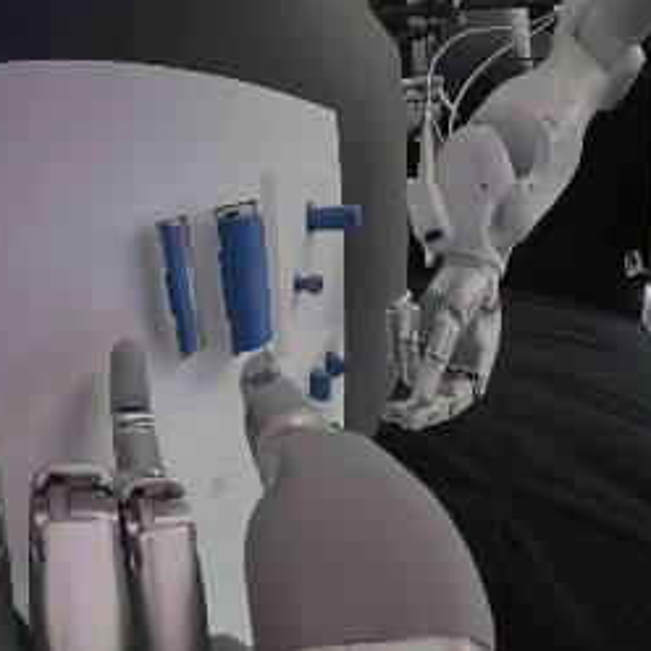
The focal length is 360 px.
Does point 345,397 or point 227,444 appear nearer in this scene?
point 227,444

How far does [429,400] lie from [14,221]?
29.4cm

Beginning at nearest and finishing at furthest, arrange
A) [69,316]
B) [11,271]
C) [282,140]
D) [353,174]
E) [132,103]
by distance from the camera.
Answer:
[11,271]
[69,316]
[132,103]
[282,140]
[353,174]

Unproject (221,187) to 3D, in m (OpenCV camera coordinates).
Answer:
(-0.058, -0.068, 0.206)

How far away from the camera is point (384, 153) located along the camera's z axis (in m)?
0.569

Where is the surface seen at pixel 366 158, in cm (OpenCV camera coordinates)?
(6.1, -17.8, 47.7)

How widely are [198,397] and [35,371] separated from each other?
0.101 meters

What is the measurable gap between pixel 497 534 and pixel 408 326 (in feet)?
2.608

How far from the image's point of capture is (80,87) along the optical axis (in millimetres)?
117

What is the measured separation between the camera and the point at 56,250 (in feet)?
0.368

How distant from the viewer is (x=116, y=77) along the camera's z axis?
0.440ft

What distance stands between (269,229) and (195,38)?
0.113m

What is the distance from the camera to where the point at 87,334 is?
0.416 feet

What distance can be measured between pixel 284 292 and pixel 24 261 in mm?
189

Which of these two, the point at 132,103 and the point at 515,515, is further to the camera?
the point at 515,515

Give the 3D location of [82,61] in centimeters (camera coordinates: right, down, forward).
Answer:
(-9.2, -9.9, 11.8)

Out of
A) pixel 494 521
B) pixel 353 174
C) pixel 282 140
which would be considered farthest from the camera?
pixel 494 521

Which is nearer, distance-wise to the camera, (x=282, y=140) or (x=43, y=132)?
(x=43, y=132)

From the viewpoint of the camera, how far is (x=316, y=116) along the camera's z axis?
327 millimetres

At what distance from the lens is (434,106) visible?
1461mm

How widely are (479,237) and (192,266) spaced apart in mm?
269

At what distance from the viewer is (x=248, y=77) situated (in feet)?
0.759

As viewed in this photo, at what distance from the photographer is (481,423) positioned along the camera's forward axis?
49.72 inches
